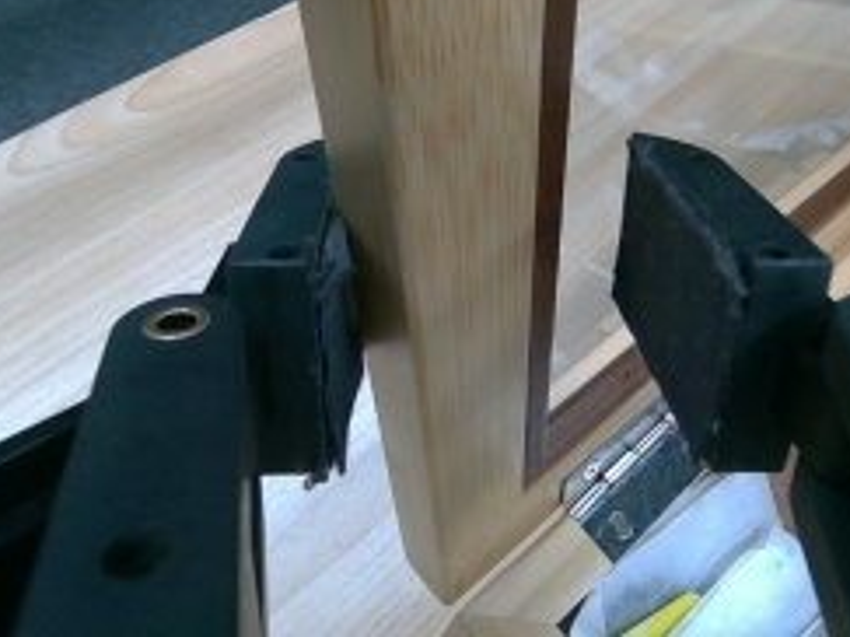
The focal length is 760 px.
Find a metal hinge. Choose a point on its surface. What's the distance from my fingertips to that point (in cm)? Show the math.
Where the fingertips would meet: pixel (508, 230), depth: about 11.2 cm
Metal hinge: pixel (638, 470), depth: about 14.6 cm
Ahead = object depth - fingertip depth = 14.6 - 11.2 = 3.4 cm
Right of the fingertips: about 2.8 cm
Down from the fingertips: about 4.7 cm
Total distance = sqrt(ahead^2 + right^2 + down^2) = sqrt(3.4^2 + 2.8^2 + 4.7^2) = 6.4 cm
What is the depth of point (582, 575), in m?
0.133
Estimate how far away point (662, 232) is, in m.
0.087
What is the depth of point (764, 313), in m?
0.075
